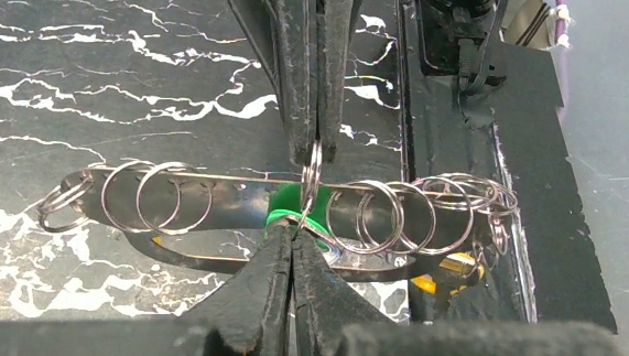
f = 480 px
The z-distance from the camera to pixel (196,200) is 14.7 centimeters.
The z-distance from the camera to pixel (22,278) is 24.8 centimeters.
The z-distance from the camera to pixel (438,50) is 39.0 centimeters.
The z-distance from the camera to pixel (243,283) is 9.7 centimeters.
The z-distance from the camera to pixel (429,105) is 36.6 centimeters.
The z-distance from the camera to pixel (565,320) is 28.4 centimeters.
